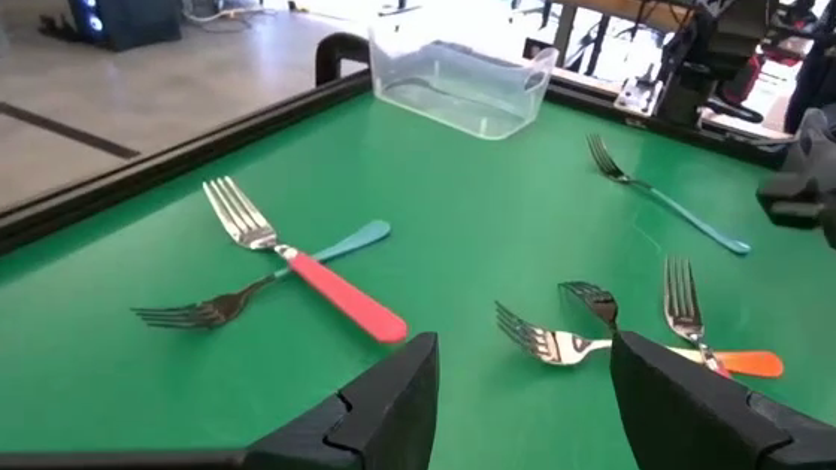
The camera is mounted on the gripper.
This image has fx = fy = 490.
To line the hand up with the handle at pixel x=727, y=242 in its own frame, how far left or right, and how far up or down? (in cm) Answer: 21.3 right, 7.1 down
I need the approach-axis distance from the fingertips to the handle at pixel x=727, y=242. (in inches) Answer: 12.9
